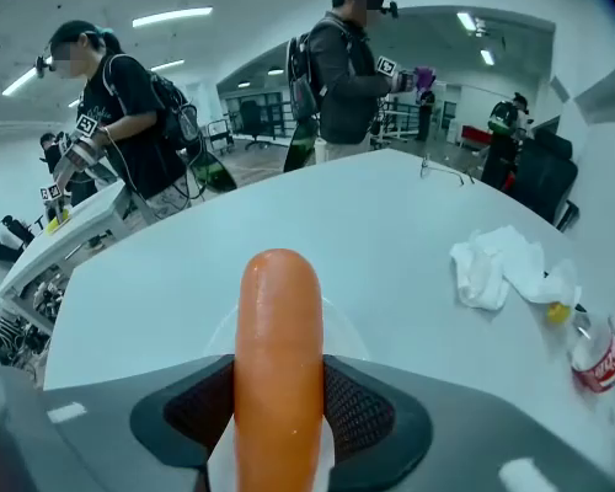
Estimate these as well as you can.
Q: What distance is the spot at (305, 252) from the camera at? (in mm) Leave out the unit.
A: 231
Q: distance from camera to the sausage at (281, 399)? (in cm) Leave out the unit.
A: 7.5
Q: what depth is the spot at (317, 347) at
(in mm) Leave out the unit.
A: 95
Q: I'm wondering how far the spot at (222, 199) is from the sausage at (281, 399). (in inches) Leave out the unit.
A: 14.8
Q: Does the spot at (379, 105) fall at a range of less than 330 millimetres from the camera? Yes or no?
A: No
